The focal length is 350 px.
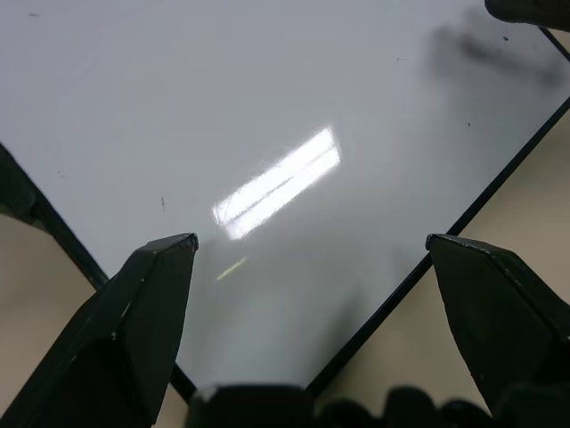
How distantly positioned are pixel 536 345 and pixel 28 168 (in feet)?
0.46

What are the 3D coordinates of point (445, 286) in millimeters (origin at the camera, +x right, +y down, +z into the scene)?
(44, 20, 96)

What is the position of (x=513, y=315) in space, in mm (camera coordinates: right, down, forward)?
(44, 19, 67)

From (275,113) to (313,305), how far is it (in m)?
0.08

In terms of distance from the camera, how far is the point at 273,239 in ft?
0.41

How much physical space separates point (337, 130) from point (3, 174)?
0.12 meters

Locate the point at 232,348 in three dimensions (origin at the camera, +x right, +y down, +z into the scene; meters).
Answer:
(-0.016, 0.041, 0.108)

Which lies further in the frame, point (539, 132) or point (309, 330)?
point (539, 132)

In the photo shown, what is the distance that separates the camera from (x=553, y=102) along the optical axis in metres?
0.18

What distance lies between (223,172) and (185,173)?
1.3cm

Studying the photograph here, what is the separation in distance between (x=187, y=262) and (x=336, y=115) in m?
0.09

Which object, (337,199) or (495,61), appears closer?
(337,199)

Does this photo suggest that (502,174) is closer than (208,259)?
No

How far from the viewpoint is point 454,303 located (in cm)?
9.0

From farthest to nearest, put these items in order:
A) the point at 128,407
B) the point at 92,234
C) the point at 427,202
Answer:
the point at 427,202 > the point at 92,234 > the point at 128,407

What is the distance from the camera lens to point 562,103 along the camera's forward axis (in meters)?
0.19

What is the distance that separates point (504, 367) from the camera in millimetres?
70

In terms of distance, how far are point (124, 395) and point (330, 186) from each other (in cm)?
9.9

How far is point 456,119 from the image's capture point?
165mm

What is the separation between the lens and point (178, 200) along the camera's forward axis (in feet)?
0.39

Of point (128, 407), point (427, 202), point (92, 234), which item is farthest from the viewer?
point (427, 202)

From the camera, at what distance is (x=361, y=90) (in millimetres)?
156

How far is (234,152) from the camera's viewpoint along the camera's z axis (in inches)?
5.14
